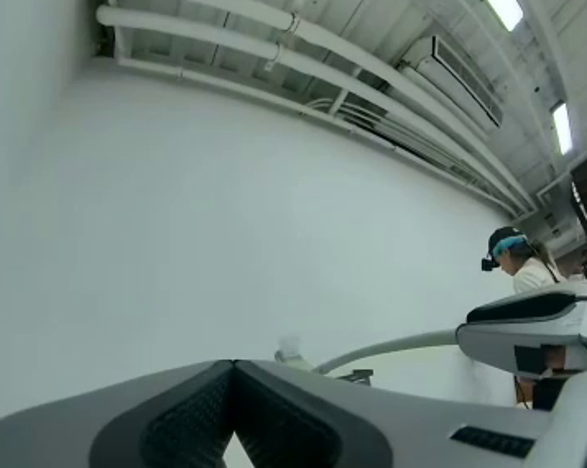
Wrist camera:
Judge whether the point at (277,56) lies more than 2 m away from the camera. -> no
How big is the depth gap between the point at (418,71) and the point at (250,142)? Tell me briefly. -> 0.39 m behind.
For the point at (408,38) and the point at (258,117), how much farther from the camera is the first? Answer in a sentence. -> I'd say 0.20 m.
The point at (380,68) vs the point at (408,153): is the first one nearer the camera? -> yes
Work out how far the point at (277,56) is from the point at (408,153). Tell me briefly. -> Around 1.41 m.
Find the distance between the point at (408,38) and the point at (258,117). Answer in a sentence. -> The distance is about 1.31 m.
